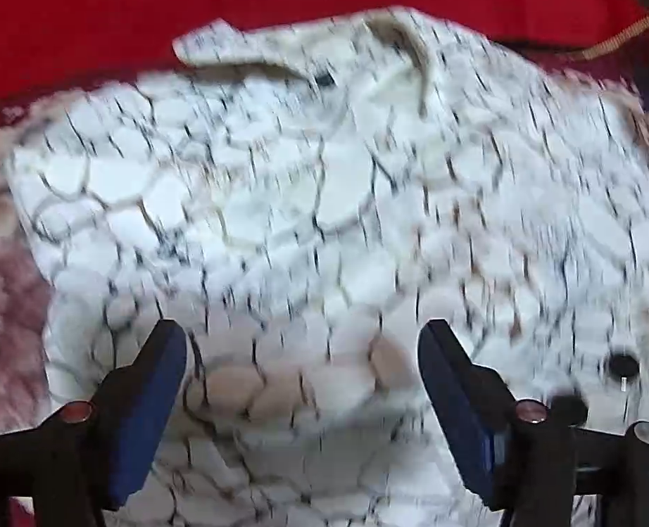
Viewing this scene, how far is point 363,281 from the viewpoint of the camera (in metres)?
0.220

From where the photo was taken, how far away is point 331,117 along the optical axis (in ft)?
0.950

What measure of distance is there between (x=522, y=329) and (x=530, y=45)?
49.1cm

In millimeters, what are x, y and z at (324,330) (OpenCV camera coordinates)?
(0, 32, 202)

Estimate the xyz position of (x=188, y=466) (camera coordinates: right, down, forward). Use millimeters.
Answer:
(-54, 85, 157)

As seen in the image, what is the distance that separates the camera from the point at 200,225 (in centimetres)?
22.3

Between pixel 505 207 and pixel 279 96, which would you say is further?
pixel 279 96

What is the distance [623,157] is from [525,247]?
0.433 ft

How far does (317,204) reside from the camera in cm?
24.9

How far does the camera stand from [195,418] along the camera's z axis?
16.5 centimetres

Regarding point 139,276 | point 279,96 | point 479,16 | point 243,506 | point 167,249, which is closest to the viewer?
point 243,506

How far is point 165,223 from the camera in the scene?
0.219 metres

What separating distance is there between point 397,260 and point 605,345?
133 mm

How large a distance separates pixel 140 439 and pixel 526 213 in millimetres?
238

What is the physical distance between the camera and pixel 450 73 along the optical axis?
12.09 inches

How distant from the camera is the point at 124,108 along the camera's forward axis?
250 mm

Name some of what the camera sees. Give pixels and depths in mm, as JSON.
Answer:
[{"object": "shirt", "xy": [336, 209], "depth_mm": 247}]

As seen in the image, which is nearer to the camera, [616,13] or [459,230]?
[459,230]
